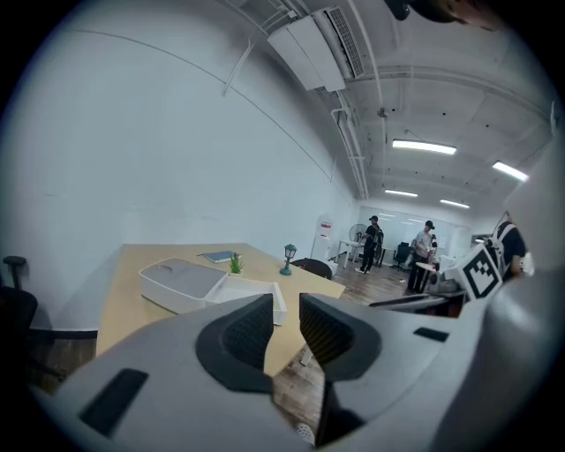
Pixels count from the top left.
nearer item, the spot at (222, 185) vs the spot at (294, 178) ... The spot at (222, 185)
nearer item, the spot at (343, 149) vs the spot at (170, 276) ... The spot at (170, 276)
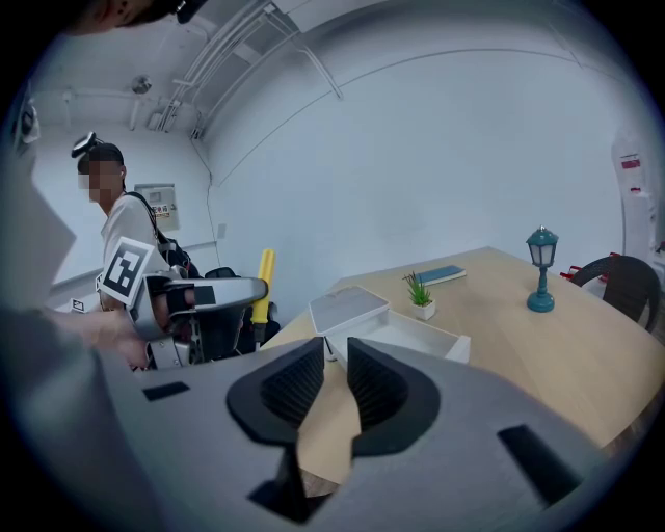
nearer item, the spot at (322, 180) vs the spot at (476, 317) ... The spot at (476, 317)
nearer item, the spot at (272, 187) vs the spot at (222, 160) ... The spot at (272, 187)
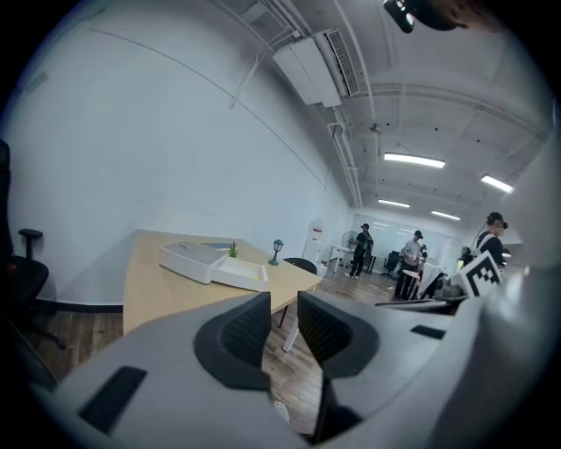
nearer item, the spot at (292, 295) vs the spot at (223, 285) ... The spot at (223, 285)
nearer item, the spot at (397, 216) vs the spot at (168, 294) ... The spot at (168, 294)
